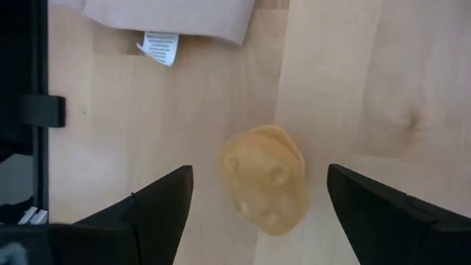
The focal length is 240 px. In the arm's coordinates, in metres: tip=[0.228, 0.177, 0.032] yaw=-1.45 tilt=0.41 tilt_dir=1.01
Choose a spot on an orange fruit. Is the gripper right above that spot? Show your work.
Orange fruit: at (265, 180)
Going straight down, the gripper lands at: (265, 167)
Offset right in the image ~ 0.000 m
Offset up in the image ~ -0.006 m
Image right, in the arm's axes = (cos(yaw), sin(yaw)) = (cos(-1.45), sin(-1.45)) = (0.121, -0.993)
Image up, in the arm's axes = (-sin(yaw), cos(yaw)) = (0.993, 0.121)
Move = offset right * image right + offset up * image up = 0.000 * (0.121, -0.993) + (-0.006) * (0.993, 0.121) = (-0.006, -0.001) m
Target = tip + move = (0.228, 0.177) + (-0.006, -0.001) = (0.222, 0.176) m
Length of the move = sqrt((-0.006)**2 + (-0.001)**2) = 0.006 m
Lined up (within 0.02 m)? 0.006 < 0.02, so yes
